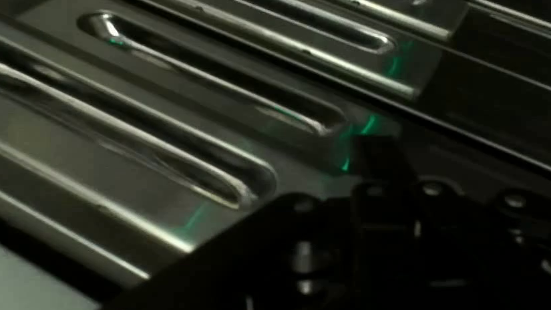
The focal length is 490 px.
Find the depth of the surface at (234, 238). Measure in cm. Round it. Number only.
10

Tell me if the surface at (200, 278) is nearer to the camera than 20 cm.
Yes

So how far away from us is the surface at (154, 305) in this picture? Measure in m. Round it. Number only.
0.09

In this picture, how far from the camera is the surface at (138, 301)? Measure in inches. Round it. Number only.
3

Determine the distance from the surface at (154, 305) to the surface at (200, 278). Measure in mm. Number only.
10

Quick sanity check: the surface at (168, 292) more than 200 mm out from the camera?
No

